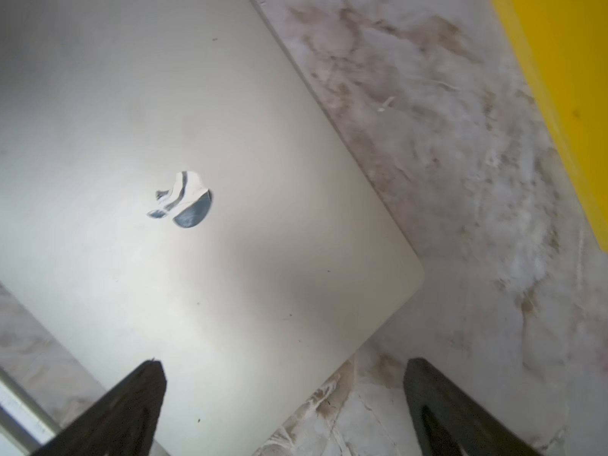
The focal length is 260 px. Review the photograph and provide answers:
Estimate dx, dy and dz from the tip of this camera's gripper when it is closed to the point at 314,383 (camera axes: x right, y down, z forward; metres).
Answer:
(0.014, 0.061, 0.103)

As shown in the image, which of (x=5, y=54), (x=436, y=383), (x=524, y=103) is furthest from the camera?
(x=524, y=103)

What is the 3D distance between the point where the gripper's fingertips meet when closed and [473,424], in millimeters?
56

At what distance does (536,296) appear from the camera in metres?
0.254

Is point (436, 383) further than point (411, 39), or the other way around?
point (411, 39)

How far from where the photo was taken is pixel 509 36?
22.9cm

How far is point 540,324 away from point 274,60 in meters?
0.319

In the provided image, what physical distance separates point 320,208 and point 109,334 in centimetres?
16.3

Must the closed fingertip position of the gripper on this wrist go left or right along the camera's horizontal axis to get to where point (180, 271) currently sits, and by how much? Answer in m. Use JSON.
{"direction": "left", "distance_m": 0.077}

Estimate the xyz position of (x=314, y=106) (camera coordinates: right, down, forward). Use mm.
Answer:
(6, -82, 186)

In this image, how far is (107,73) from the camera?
0.488 feet

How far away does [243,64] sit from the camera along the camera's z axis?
172mm

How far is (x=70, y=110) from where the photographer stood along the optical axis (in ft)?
0.473

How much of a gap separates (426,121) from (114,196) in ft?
0.770

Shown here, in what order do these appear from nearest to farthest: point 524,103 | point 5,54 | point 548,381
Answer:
point 5,54, point 524,103, point 548,381

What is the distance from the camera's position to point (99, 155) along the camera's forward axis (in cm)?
15.0

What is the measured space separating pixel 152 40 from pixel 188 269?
13.9cm

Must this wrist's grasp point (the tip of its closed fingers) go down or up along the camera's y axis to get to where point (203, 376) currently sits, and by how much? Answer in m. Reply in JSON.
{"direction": "down", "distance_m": 0.047}

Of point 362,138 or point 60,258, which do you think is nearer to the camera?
point 60,258

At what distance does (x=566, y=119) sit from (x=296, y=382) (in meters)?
0.310

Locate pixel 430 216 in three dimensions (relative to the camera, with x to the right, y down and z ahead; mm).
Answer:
(104, -9, 220)

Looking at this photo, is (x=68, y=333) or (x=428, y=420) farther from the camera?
(x=68, y=333)

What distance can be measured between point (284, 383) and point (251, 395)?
2.5 centimetres

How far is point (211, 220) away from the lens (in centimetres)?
17.1

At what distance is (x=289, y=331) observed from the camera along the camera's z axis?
0.190 meters

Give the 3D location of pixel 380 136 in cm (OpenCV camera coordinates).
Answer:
(5.9, -6.6, 20.4)

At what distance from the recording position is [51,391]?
0.500 feet
